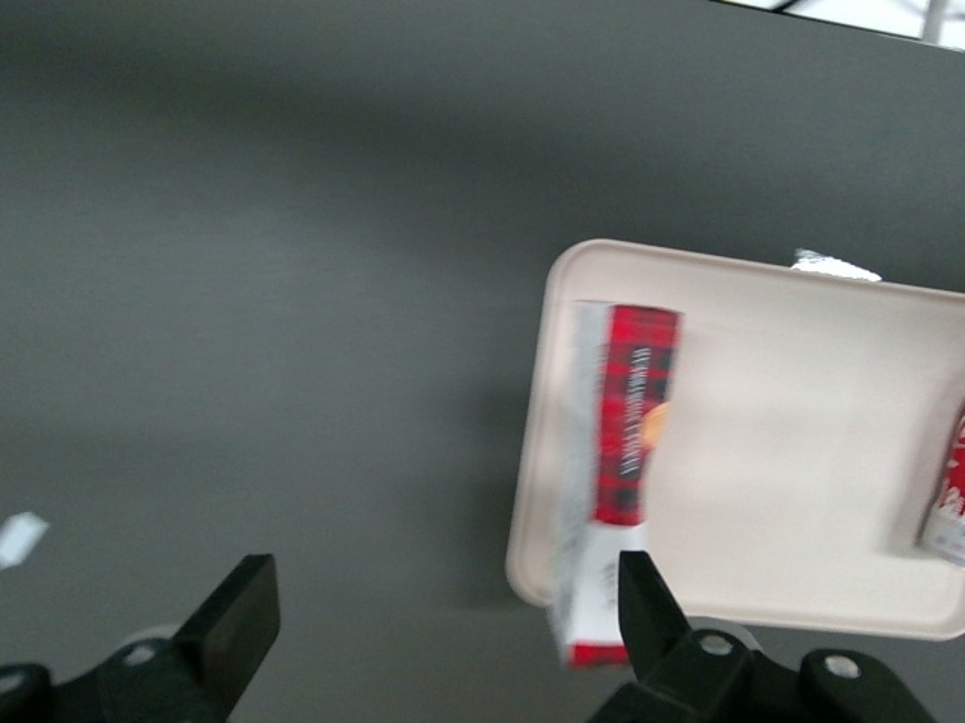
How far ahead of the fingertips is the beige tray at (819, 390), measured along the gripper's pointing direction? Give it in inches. 10.9 inches
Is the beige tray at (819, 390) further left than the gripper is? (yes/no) no
